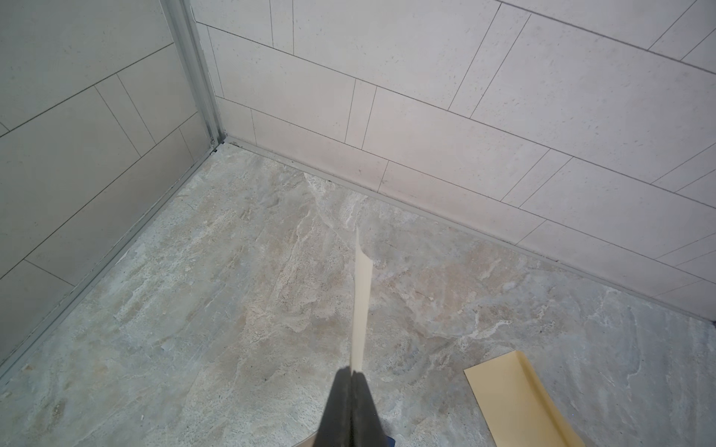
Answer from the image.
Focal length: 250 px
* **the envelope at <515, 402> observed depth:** 15.1 in.
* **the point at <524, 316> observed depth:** 18.2 in.
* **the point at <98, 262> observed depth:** 17.0 in.
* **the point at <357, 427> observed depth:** 2.6 in.
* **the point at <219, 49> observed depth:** 17.9 in.
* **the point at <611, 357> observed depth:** 17.6 in.
